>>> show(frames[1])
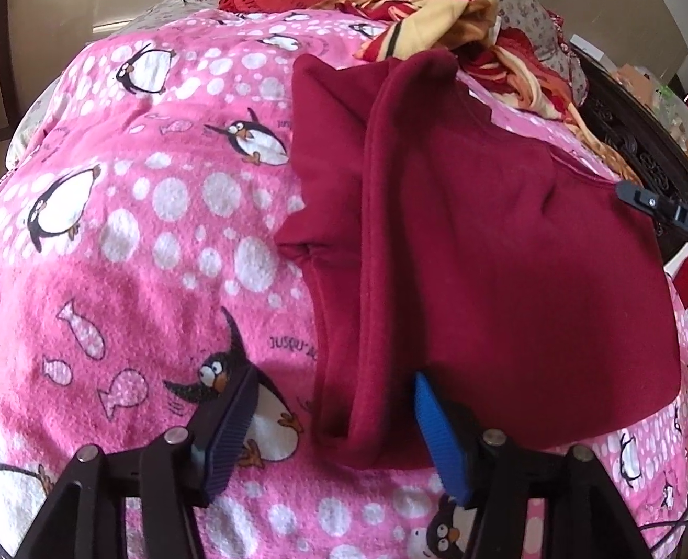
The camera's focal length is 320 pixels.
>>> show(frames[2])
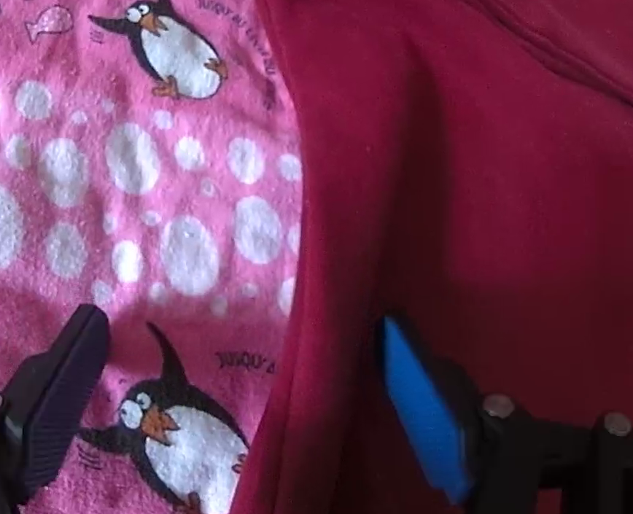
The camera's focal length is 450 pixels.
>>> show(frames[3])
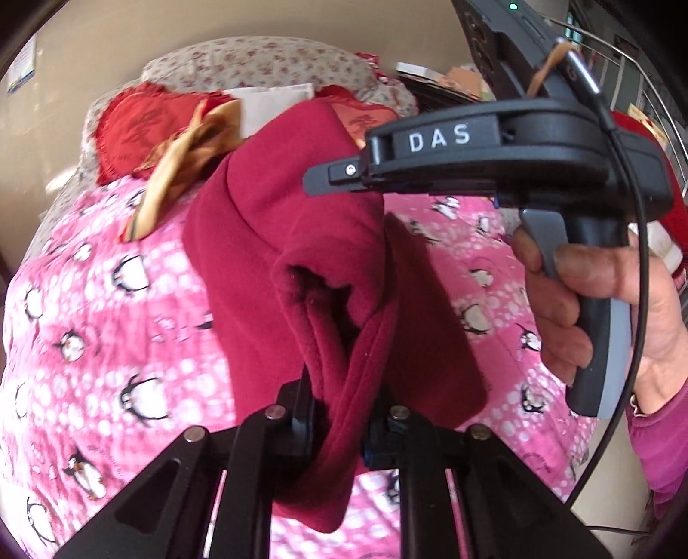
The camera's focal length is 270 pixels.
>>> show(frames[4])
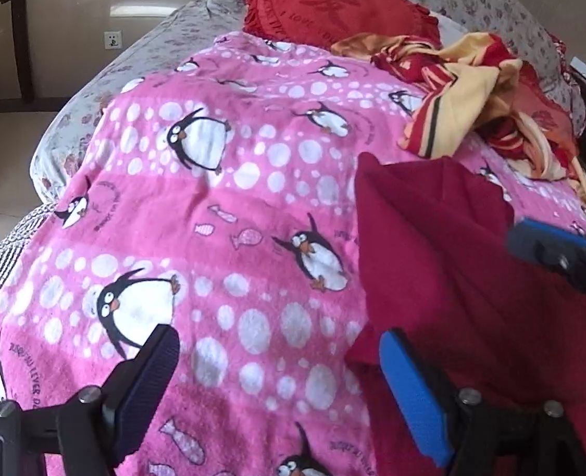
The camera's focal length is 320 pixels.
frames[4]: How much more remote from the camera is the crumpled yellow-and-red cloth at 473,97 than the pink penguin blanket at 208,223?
7.6 centimetres.
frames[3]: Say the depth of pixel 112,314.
About 20.6 centimetres from the camera.
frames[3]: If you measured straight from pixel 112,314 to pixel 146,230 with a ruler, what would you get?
Around 10.5 centimetres, point to point.
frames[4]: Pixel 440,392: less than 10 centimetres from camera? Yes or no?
Yes
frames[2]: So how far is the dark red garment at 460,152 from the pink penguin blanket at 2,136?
approx 17.8 centimetres
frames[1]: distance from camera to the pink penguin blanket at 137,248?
It's about 11.1 centimetres away.
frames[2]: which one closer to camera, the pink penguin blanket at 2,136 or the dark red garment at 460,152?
The pink penguin blanket, I think.
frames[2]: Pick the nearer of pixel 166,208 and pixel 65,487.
Pixel 65,487 is closest.
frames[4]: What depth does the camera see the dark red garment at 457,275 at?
It's roughly 18.4 centimetres from the lens.
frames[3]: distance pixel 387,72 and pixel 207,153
They're about 112.3 centimetres apart.
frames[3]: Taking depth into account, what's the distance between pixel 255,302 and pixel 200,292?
14.5 centimetres
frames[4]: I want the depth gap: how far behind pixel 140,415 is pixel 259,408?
Roughly 6.9 centimetres.
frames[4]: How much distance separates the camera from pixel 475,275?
Pixel 475,275 sits about 19.0 centimetres away.
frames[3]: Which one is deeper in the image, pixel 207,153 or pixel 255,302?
It's pixel 207,153.
